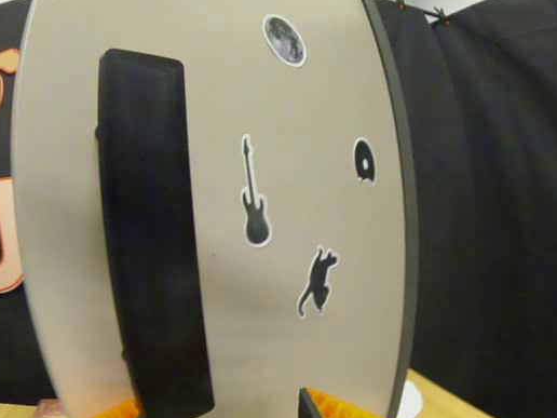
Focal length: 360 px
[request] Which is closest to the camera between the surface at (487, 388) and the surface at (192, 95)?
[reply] That's the surface at (192, 95).
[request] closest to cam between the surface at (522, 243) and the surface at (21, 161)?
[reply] The surface at (21, 161).
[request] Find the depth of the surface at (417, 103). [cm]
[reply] 104.2 cm.
